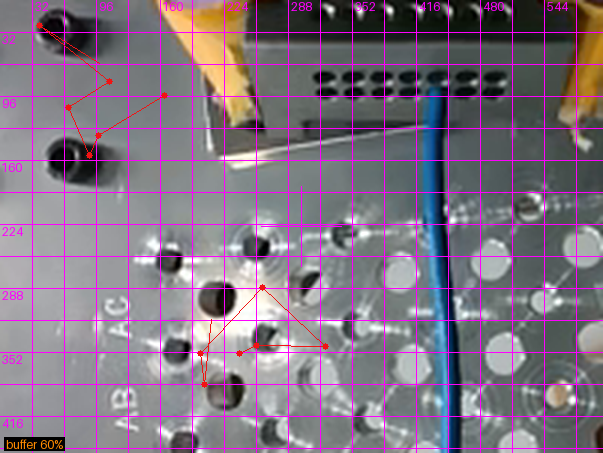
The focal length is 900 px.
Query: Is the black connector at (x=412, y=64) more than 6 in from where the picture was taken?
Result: no
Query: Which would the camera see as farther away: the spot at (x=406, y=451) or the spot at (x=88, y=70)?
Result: The spot at (x=88, y=70) sits farther back.
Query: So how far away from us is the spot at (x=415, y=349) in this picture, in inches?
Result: The camera is 7.5 in from the spot at (x=415, y=349).
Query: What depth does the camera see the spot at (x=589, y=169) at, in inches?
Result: It's about 7.3 in away.
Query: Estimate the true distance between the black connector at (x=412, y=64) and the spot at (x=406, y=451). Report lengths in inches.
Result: They're about 4.0 in apart.
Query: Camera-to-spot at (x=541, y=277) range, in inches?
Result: Close to 7.3 in.
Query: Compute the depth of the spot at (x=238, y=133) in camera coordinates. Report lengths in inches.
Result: Looks like 8.0 in.
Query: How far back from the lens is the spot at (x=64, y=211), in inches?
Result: About 8.4 in from the camera.
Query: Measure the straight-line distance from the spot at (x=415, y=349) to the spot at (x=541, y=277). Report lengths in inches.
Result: roughly 1.2 in
